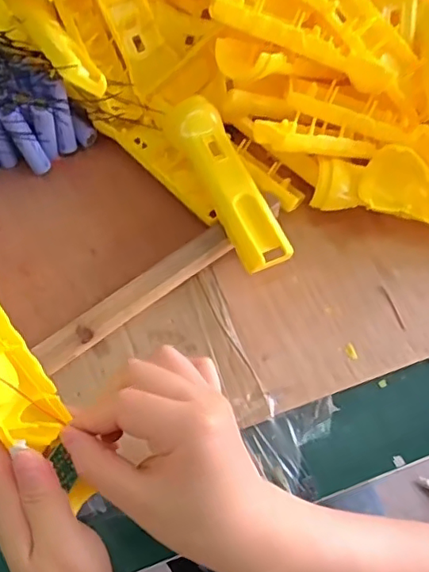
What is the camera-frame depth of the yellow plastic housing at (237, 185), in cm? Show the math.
Opposite edges: (181, 102), (272, 266)
Real span across the view: about 16.1 cm
Apparent span = sqrt((272 - 181)^2 + (266 - 102)^2) = 188 px
Focal length: about 560 px
Distance from the camera = focal length * real span / apparent span = 560 * 16.1 / 188 = 48.0 cm
